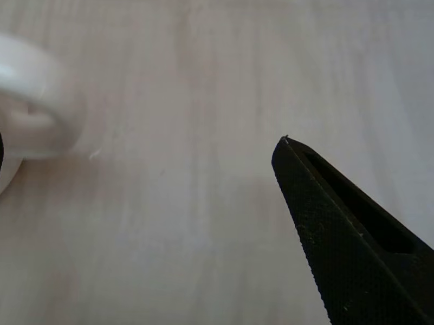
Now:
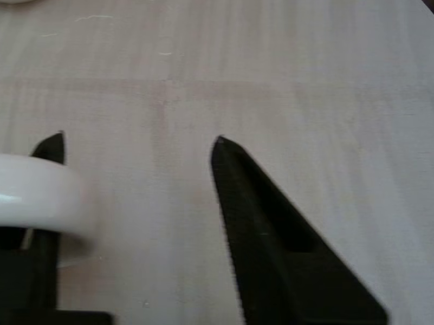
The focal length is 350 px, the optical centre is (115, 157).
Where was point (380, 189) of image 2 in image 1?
[382, 86]
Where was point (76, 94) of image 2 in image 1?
[106, 2]
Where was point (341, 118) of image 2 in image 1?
[352, 26]
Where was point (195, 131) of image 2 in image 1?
[216, 35]
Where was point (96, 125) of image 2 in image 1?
[125, 29]
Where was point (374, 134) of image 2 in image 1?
[382, 40]
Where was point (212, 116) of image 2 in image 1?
[231, 23]
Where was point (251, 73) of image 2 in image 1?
out of view
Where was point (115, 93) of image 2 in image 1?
[142, 2]
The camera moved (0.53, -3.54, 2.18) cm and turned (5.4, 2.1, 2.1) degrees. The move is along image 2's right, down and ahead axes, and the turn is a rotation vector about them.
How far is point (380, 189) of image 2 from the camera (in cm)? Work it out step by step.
In image 1: (382, 86)
Lens distortion: small
With the camera's turn undone = (382, 86) rotated by (-5.4, -2.1, -2.1) degrees = (356, 112)
Parallax in y = 112 - 189 = -77 px
Pixels from centre = 112 - 157 = -45 px
Depth = (focal length * move down - pixels from centre * move ahead) / parallax = (350 * (-3.54) - (-45) * 2.18) / (-77) = (-1239 - (-98.1)) / (-77) = -1140.9 / (-77) = 14.8 cm
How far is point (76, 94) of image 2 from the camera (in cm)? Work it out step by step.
In image 1: (106, 2)
Lens distortion: small
With the camera's turn undone = (106, 2) rotated by (-5.4, -2.1, -2.1) degrees = (89, 40)
Parallax in y = 40 - 94 = -54 px
Pixels from centre = 40 - 157 = -117 px
Depth = (focal length * move down - pixels from centre * move ahead) / parallax = (350 * (-3.54) - (-117) * 2.18) / (-54) = (-1239 - (-255.06)) / (-54) = -983.94 / (-54) = 18.2 cm
